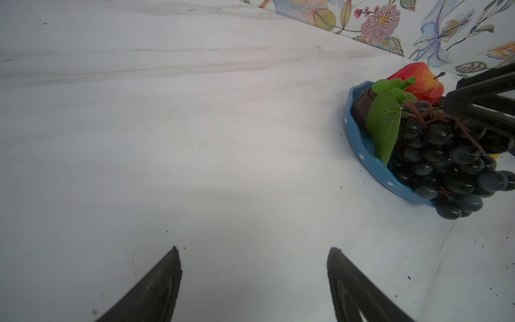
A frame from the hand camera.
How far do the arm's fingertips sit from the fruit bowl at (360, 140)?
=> I estimate 18.9 cm.
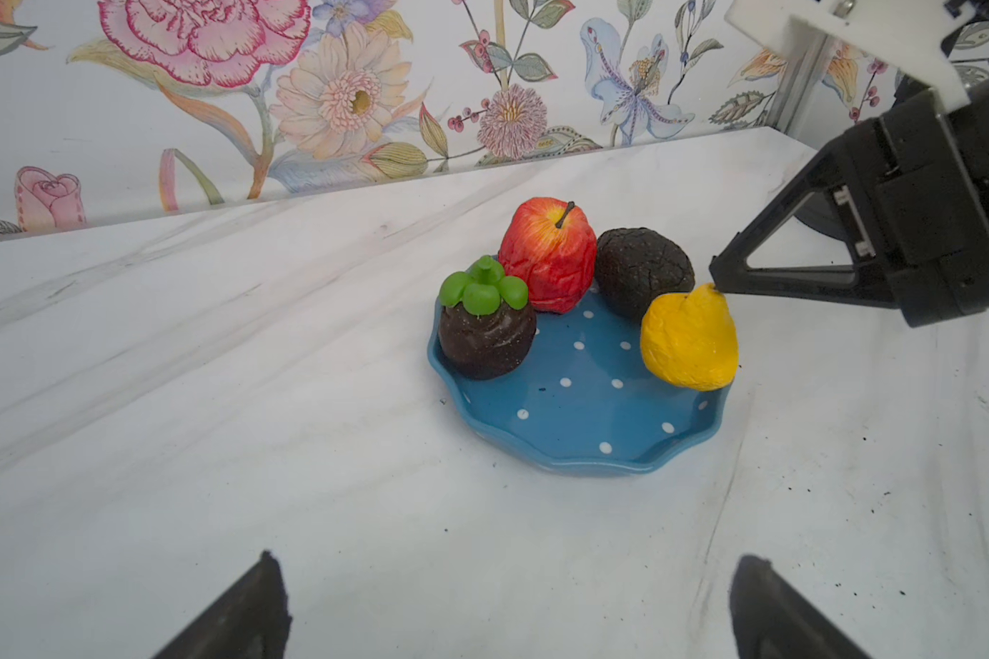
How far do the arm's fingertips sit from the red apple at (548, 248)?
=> I estimate 22.5 cm.
